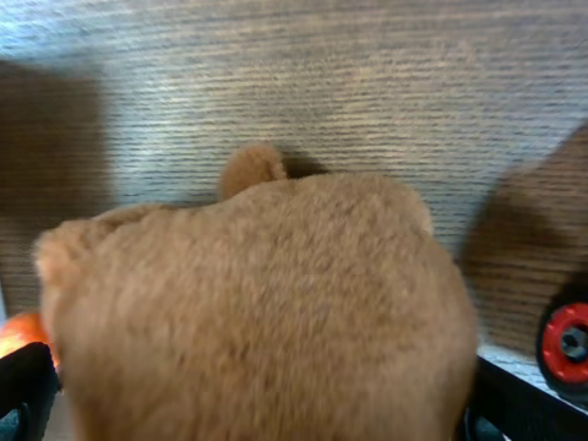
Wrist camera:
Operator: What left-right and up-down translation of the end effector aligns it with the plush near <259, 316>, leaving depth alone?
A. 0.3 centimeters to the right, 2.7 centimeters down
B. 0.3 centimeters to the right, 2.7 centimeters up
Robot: B
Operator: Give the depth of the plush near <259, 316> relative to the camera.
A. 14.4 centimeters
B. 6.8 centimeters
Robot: B
